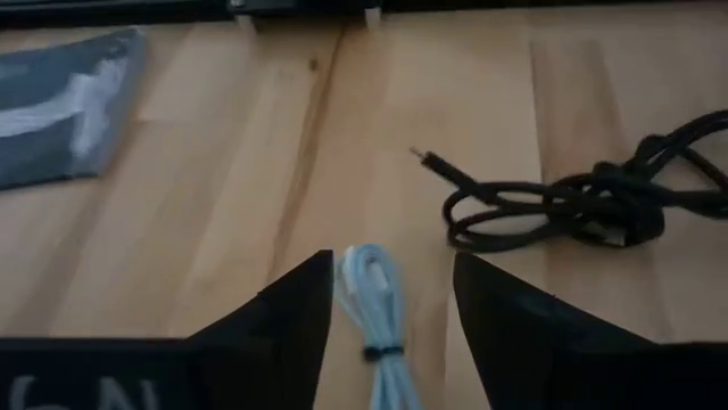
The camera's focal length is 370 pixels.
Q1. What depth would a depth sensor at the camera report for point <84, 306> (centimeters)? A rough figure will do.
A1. 19

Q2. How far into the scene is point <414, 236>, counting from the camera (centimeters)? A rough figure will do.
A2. 19

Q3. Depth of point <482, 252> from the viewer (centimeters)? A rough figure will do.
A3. 17

